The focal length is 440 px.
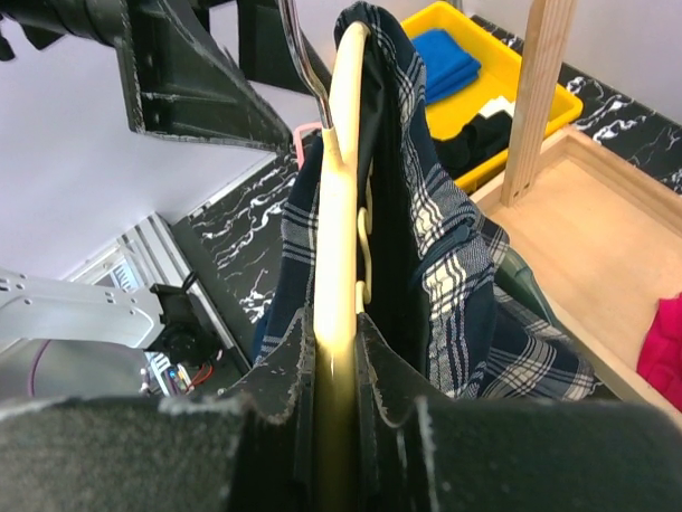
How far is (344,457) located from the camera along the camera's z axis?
0.100 metres

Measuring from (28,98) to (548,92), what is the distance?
0.667m

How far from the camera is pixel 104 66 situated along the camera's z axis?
62.2 cm

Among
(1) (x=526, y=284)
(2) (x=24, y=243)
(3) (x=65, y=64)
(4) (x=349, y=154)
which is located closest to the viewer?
(4) (x=349, y=154)

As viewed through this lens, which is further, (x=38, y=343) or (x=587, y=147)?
(x=38, y=343)

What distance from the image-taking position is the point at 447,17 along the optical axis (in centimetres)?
82.1

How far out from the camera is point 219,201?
0.814 meters

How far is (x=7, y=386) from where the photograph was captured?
740 mm

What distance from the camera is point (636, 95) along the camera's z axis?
27.33 inches

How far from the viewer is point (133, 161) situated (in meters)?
0.744

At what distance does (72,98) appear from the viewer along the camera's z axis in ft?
2.057

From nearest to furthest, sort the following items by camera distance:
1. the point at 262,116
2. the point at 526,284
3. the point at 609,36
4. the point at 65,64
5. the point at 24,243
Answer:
the point at 262,116 < the point at 526,284 < the point at 65,64 < the point at 609,36 < the point at 24,243

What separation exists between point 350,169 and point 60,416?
0.116 m

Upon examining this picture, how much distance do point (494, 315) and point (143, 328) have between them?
0.450m

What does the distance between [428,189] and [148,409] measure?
223mm

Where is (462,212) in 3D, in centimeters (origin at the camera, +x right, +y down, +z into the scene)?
(6.3, -2.2, 22.9)

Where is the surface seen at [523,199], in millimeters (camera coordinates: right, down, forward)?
(277, -85, 661)

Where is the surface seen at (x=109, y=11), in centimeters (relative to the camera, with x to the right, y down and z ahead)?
(-13.0, -13.7, 24.6)

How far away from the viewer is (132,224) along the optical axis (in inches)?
32.72

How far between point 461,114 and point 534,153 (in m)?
0.219

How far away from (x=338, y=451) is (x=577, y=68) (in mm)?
857

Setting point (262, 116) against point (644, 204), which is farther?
point (644, 204)
